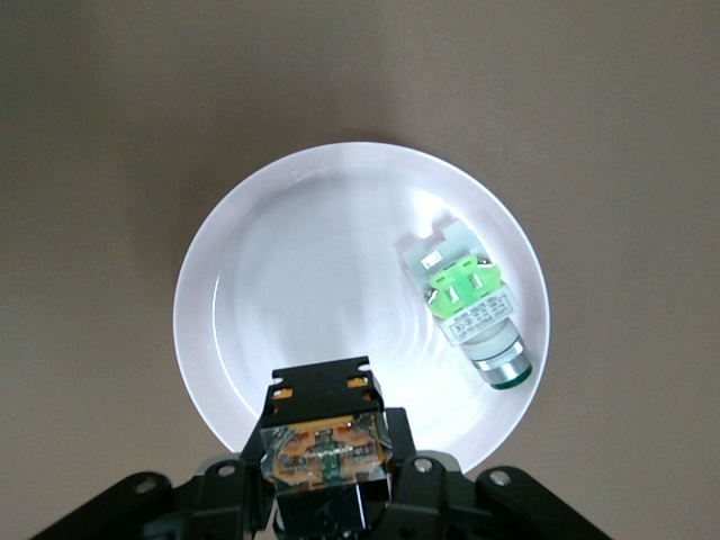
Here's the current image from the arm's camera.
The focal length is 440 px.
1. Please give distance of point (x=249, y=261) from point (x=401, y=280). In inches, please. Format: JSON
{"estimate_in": 3.1}
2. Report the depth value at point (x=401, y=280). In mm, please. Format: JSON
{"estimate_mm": 224}
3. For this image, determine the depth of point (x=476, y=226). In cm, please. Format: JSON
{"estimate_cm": 21.1}
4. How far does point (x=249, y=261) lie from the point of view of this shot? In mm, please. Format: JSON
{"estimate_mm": 222}
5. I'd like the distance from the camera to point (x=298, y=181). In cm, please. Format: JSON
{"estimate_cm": 20.9}
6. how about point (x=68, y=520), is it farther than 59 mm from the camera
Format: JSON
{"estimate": true}
